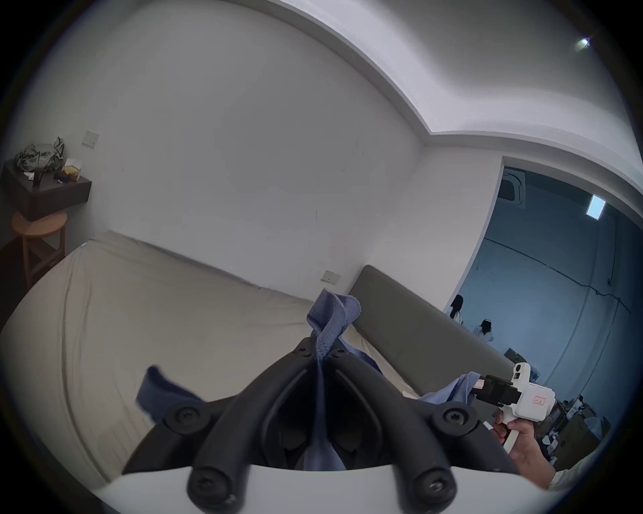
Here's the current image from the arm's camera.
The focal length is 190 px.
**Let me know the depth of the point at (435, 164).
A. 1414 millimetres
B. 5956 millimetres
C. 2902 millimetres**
A

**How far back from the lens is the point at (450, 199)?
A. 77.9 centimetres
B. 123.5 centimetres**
B

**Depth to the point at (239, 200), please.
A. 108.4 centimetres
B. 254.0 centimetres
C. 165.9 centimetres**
A

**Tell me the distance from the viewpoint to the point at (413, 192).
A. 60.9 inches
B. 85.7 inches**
A

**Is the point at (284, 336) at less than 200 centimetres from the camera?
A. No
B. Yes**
B

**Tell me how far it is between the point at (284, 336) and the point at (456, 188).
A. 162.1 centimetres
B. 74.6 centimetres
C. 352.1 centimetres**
A

